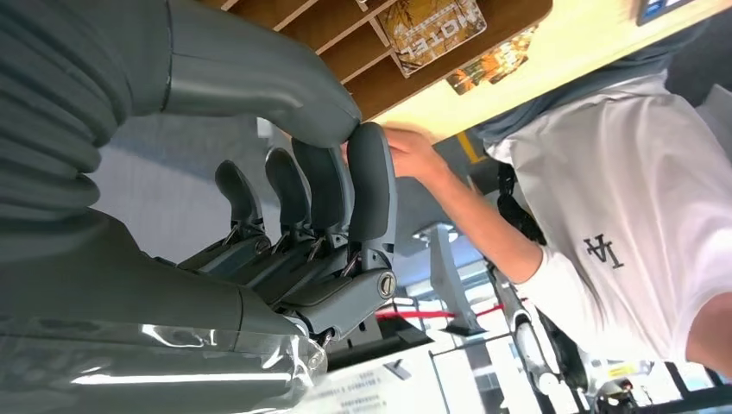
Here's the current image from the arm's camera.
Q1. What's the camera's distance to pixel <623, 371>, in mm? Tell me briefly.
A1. Estimated at 1951 millimeters.

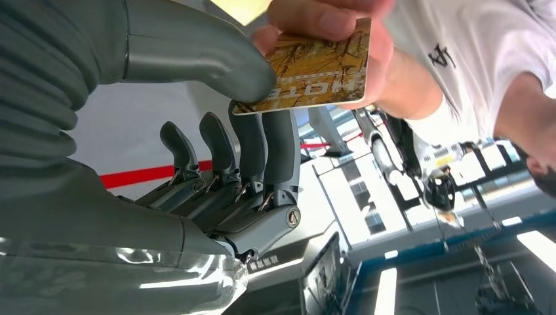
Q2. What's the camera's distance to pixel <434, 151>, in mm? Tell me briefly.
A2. Estimated at 2081 millimeters.

